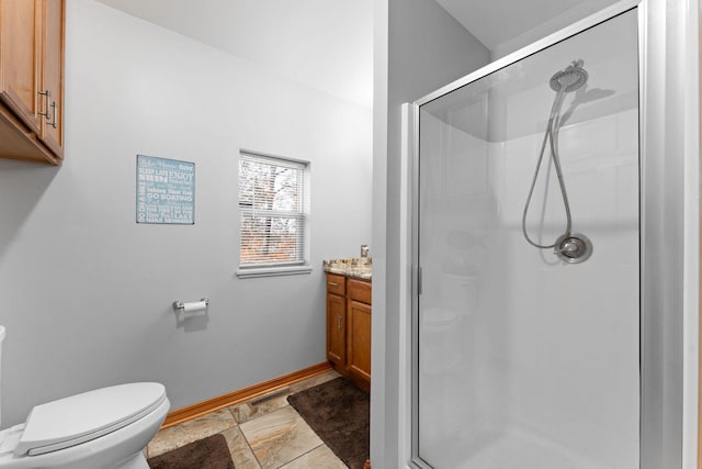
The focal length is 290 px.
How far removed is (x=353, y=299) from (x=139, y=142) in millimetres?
1757

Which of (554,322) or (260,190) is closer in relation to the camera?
(554,322)

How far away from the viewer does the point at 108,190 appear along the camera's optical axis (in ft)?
5.52

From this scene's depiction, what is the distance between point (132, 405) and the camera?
1258 mm

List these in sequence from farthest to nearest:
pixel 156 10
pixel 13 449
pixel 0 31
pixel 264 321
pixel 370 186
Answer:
pixel 370 186 > pixel 264 321 > pixel 156 10 > pixel 13 449 > pixel 0 31

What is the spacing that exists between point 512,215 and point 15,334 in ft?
8.36

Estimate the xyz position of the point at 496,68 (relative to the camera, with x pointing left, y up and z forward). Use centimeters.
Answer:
(-56, 64, 113)

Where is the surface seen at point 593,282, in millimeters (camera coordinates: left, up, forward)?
(-1086, -216, 1312)

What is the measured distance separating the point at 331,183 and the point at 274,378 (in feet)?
5.49

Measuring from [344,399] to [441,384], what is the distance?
100cm

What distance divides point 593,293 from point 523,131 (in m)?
0.79

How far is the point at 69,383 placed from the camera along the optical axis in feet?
5.24

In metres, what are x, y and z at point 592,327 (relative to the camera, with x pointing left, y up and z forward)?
(-1.08, -0.42, 1.31)

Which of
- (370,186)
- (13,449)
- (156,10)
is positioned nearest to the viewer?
(13,449)

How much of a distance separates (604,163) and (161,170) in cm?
228

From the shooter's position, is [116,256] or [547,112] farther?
[116,256]

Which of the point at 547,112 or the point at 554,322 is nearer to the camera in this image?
the point at 547,112

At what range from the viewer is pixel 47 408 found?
125 centimetres

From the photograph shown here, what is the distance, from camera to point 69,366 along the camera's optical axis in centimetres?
159

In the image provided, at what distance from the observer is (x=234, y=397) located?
2113 mm

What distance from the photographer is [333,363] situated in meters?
2.56

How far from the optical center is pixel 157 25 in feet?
6.00

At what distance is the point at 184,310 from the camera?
1.88 metres
